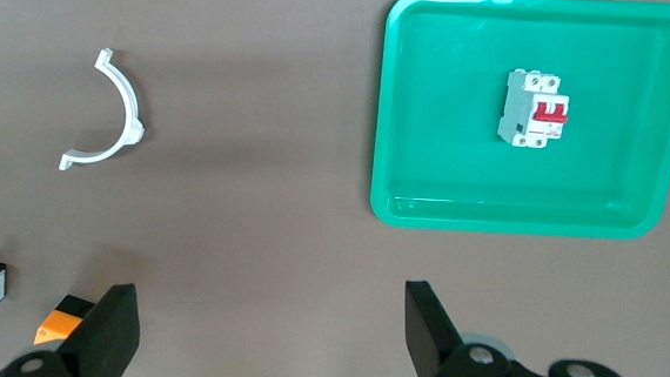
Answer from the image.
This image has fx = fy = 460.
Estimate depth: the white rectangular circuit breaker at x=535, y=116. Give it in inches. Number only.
17.5

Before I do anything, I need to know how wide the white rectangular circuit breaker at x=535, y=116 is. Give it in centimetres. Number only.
6.4

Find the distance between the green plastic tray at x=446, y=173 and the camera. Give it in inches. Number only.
21.0

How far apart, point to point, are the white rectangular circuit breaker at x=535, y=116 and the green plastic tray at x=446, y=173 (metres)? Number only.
0.126

